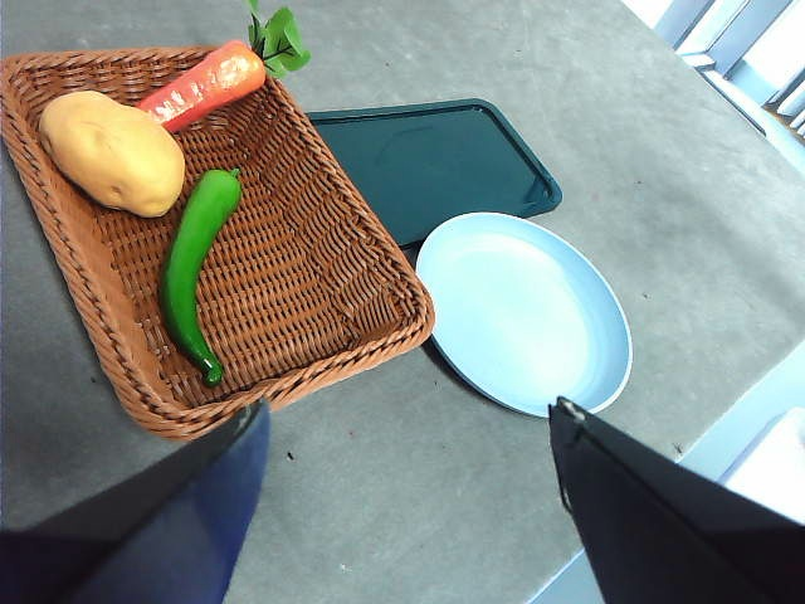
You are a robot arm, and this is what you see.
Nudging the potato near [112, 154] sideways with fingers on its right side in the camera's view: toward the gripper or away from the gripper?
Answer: Away from the gripper
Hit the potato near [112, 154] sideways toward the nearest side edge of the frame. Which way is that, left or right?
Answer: Left
